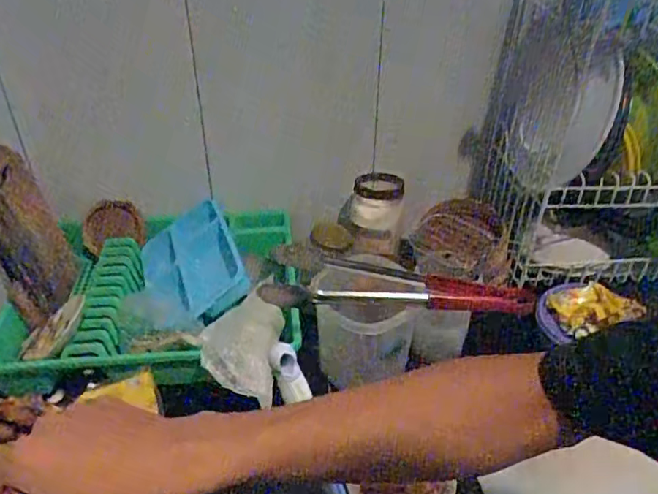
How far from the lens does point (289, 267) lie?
0.774 meters

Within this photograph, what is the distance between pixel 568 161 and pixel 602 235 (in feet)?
0.426

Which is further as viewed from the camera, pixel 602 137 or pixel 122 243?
pixel 122 243

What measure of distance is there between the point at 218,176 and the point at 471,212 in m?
0.444

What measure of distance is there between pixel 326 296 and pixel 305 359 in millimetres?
137

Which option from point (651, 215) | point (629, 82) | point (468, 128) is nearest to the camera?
point (629, 82)

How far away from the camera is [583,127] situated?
0.779 metres

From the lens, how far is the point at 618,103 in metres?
0.733

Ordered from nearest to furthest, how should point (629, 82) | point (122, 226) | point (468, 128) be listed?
point (629, 82) → point (468, 128) → point (122, 226)

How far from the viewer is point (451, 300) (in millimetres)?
681

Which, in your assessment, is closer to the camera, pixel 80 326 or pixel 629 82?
pixel 629 82

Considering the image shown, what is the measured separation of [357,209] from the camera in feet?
3.047

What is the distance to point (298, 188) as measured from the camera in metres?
0.983

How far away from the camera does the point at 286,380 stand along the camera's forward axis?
1.711 feet

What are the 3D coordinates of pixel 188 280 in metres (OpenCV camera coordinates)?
(-0.236, 0.056, 0.921)

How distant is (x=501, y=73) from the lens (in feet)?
2.605

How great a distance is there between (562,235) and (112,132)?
747 millimetres

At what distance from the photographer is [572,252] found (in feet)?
2.835

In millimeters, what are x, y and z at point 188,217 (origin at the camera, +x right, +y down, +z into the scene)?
(-263, -56, 1032)

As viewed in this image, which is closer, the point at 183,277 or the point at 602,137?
the point at 602,137

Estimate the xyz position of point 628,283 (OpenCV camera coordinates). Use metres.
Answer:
(0.487, 0.059, 0.895)

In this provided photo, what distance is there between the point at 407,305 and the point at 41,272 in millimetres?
587

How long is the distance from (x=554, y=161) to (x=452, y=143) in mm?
173
